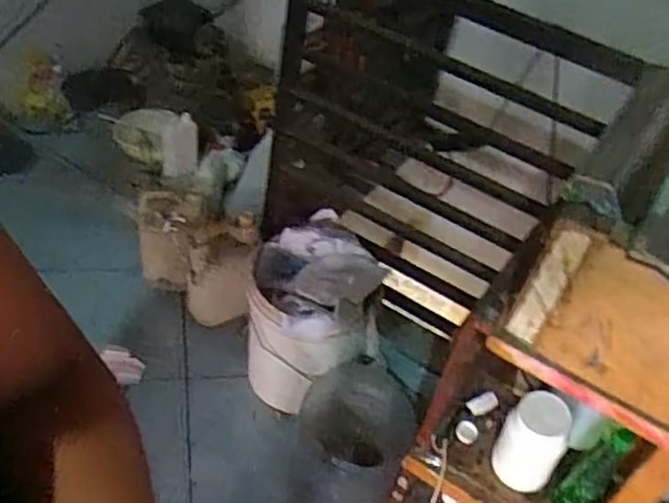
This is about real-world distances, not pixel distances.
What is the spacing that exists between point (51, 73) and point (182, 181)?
2.186 feet

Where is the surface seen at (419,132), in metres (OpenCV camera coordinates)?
(0.187, -0.261, 1.520)

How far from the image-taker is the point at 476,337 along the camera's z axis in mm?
997

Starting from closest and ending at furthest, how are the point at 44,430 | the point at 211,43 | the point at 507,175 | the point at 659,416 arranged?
the point at 44,430, the point at 659,416, the point at 507,175, the point at 211,43

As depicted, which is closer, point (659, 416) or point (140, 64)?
point (659, 416)

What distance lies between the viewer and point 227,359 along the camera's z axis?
177.5cm

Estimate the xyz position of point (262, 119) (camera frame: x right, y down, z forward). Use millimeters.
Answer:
(-232, -423, 2197)

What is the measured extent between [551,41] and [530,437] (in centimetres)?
64.8

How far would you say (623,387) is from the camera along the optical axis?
82.6 centimetres

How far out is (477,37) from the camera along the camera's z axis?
1.249 metres

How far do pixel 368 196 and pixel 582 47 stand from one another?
2.090ft

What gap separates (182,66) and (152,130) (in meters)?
0.501

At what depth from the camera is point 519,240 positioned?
4.597 ft

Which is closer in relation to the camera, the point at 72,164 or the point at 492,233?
the point at 492,233

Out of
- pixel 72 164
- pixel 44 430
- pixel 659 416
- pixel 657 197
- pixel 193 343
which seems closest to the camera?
pixel 44 430

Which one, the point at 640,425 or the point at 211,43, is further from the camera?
the point at 211,43

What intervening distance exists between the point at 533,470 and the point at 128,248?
1.343 meters

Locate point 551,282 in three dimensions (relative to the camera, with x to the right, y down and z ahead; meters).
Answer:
(0.258, 0.037, 0.813)

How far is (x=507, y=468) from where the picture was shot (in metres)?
1.110

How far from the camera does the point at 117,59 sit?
2.514 metres

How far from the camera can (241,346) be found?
178.1 cm

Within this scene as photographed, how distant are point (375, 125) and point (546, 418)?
0.800 metres

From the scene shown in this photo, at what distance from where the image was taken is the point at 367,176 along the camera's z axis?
5.404ft
